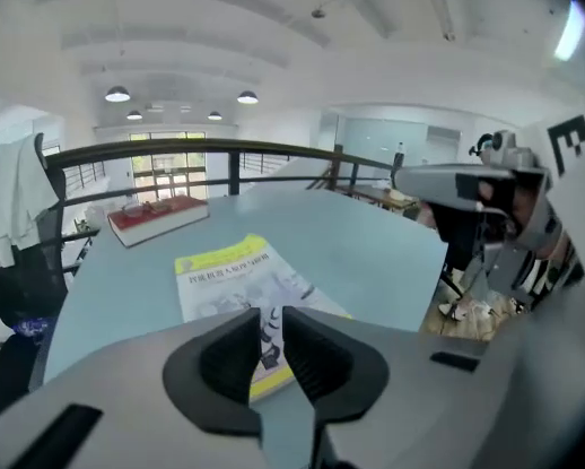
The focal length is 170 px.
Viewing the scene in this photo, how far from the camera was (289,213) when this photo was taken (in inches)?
25.24

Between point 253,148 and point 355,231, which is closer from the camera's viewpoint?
point 355,231

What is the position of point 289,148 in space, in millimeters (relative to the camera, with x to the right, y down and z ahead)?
(-10, -581, 1074)

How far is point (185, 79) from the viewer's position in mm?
3247

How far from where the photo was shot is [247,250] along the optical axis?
1.108 ft

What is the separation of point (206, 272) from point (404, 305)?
357 millimetres

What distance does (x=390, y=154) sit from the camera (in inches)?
170.37

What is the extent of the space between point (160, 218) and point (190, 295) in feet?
0.905

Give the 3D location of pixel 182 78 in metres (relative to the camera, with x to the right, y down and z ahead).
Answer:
(-3.039, -4.518, 3.160)

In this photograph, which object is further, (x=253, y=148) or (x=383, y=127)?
(x=383, y=127)

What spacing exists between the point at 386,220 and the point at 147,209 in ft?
2.874

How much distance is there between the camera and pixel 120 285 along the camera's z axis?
20.9 centimetres

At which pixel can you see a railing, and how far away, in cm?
(252,148), 90.2 cm

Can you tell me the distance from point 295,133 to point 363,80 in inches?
88.27

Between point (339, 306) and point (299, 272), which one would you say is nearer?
point (339, 306)

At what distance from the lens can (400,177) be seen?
146 mm

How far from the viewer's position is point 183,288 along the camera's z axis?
228mm

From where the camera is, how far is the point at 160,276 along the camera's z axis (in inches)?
10.05
